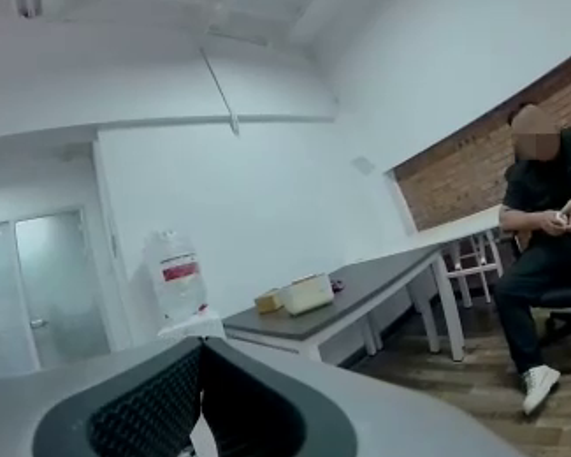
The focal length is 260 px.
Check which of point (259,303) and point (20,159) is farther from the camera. point (20,159)
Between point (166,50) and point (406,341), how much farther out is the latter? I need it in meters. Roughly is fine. 0.3 m
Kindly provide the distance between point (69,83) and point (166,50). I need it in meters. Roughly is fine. 0.9 m
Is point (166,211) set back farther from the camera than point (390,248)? no
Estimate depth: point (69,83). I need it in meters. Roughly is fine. 1.2 m
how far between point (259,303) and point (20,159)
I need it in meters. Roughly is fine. 3.6 m
